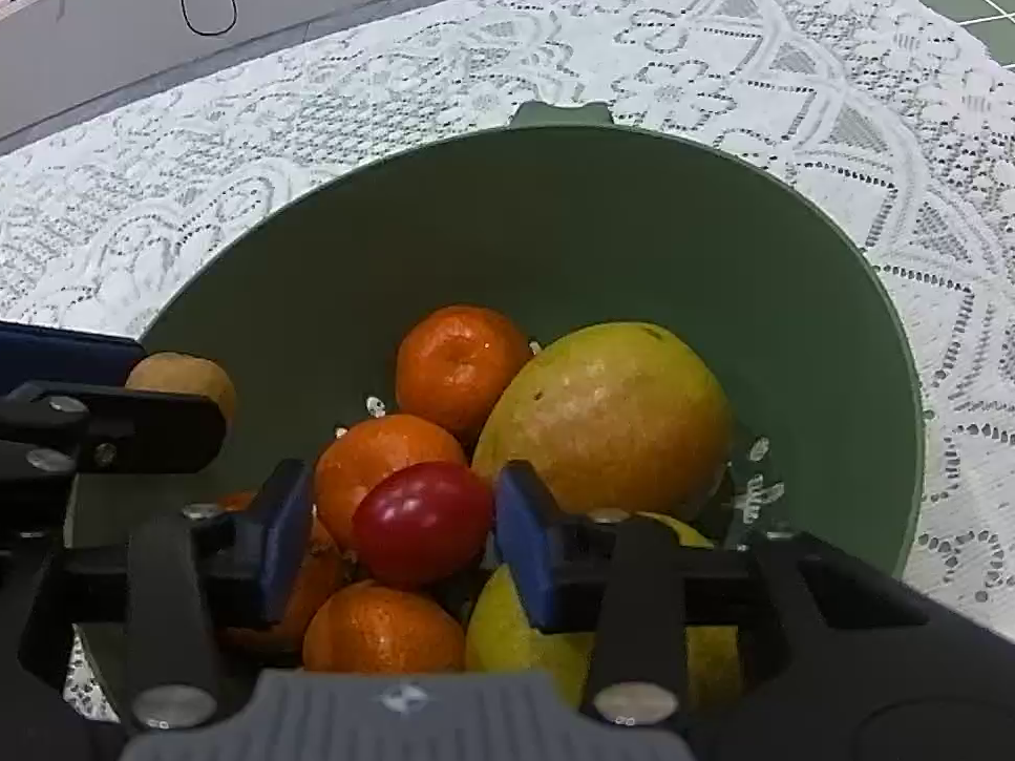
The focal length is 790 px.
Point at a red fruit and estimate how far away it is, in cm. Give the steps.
Location: (421, 527)
Opposite edges: (401, 471), (447, 575)
Apparent size = sqrt((447 - 401)^2 + (575 - 471)^2) = 114 px
Actual size ≈ 2.7 cm
Depth = focal length * actual size / apparent size = 790 * 2.7 / 114 = 18.7 cm
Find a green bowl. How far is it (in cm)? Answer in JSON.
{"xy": [567, 228], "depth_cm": 23.6}
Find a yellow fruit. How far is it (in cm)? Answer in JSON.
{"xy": [619, 418], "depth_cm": 17.8}
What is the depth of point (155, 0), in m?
1.65
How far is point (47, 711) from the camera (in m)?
0.05
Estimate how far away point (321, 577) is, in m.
0.19
